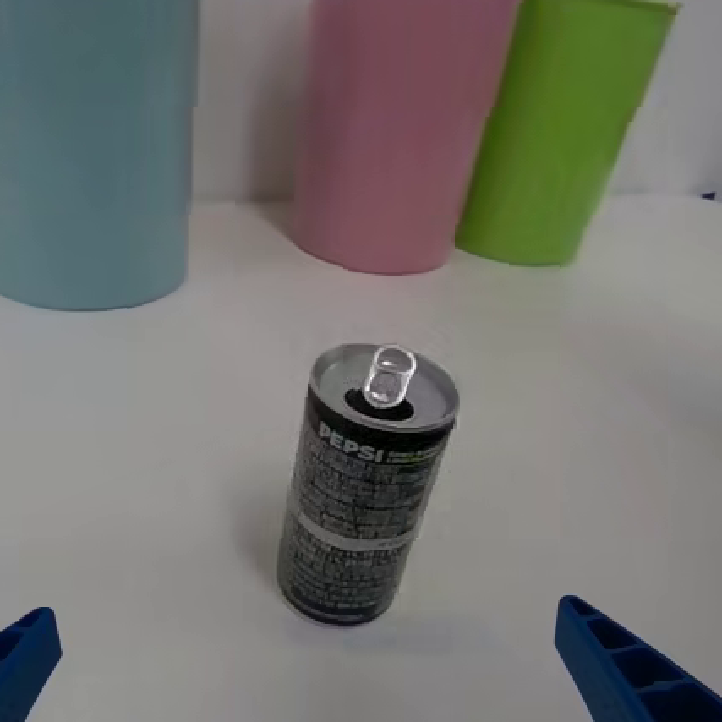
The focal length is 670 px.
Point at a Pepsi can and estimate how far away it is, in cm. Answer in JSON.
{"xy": [366, 482], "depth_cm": 22.4}
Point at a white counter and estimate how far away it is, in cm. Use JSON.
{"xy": [163, 702], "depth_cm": 23.0}
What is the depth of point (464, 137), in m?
0.513
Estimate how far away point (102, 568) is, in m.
0.273
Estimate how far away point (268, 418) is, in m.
0.374
